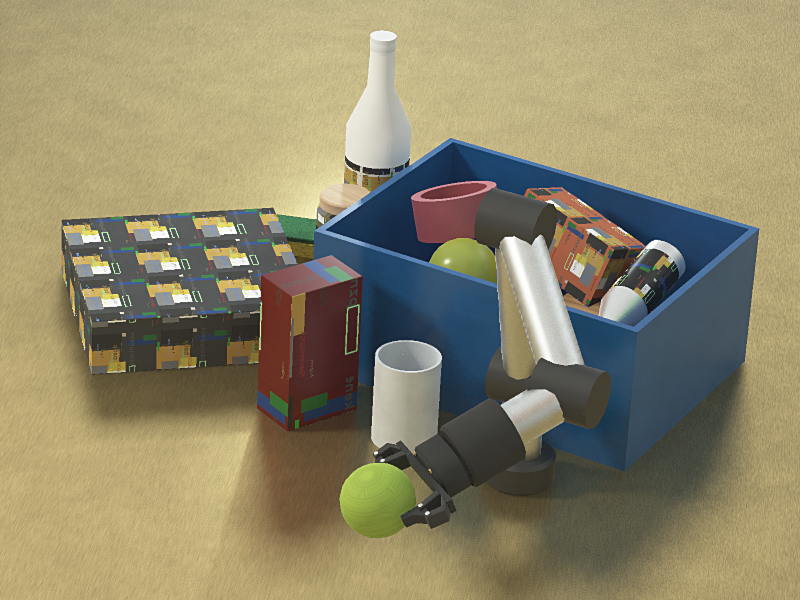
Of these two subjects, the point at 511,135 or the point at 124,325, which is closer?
the point at 124,325

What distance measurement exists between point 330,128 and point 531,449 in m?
0.914

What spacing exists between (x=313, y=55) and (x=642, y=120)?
1.534 feet

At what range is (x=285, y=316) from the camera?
3.514 metres

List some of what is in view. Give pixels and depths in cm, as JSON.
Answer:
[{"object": "bottle", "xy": [643, 284], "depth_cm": 358.4}]

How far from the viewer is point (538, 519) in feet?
11.270

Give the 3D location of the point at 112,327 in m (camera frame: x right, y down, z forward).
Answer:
(-0.318, 0.030, 3.639)

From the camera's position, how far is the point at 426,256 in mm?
3869

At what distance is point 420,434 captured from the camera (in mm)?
3533

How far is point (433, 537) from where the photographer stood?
339.4 cm

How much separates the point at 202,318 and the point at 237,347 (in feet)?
0.186

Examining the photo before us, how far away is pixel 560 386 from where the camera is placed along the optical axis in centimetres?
321.2

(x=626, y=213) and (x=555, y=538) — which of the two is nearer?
(x=555, y=538)

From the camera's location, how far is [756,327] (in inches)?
151.02

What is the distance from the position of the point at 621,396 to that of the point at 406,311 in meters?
0.267

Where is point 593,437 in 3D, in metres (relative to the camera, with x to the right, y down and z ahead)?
(0.208, 0.148, 3.534)

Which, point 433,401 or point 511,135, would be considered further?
point 511,135

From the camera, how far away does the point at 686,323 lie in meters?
3.568
